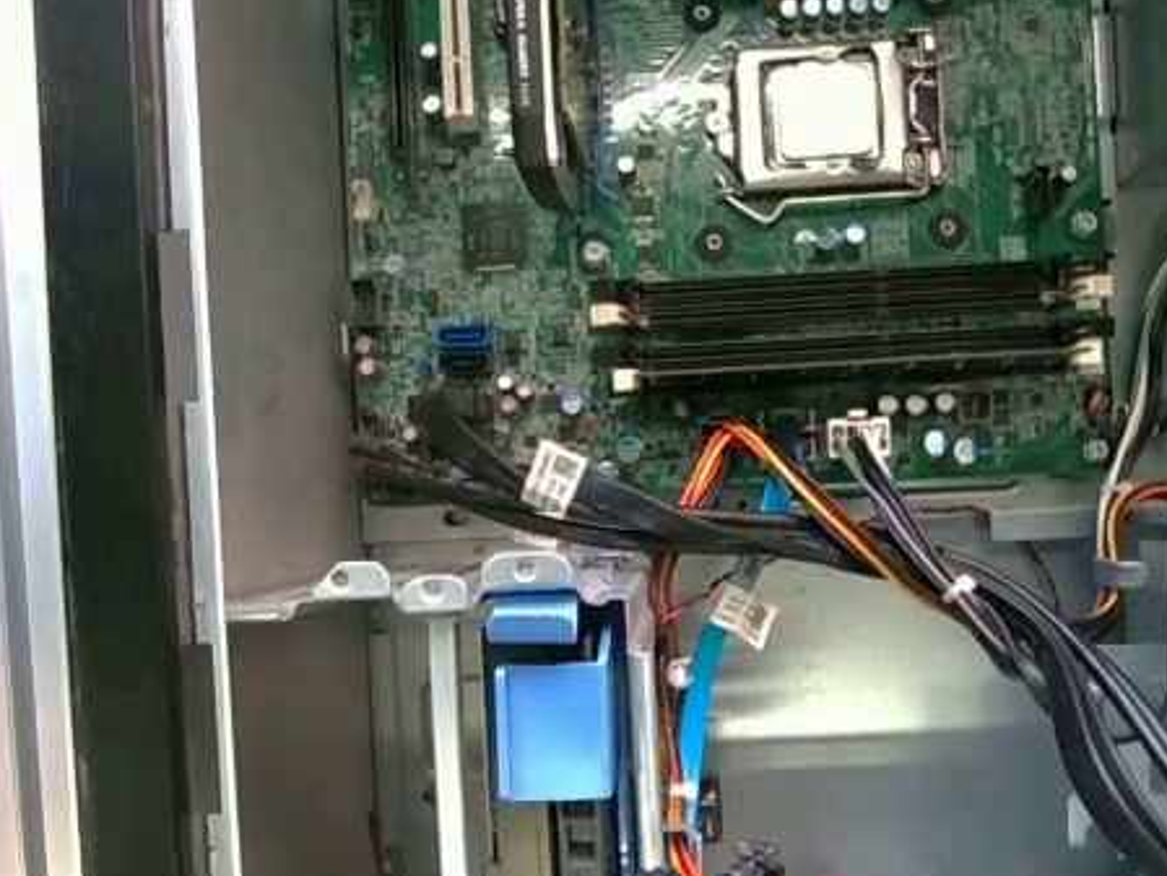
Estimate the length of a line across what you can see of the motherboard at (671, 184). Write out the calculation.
Physical span ~ 24.5 cm
Endpoints: (349, 184), (1105, 184)
Span in the image = 1105 - 349 = 756 px
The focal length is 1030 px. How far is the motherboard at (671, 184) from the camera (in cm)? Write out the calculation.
Distance = focal length * physical span / span in the image = 1030 * 24.5 / 756 = 33.4 cm
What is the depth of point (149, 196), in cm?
18.4
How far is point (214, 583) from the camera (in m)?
0.189
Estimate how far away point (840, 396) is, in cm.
32.8
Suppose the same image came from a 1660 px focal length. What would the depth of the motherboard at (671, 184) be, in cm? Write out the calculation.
Distance = focal length * physical span / span in the image = 1660 * 24.5 / 756 = 53.8 cm
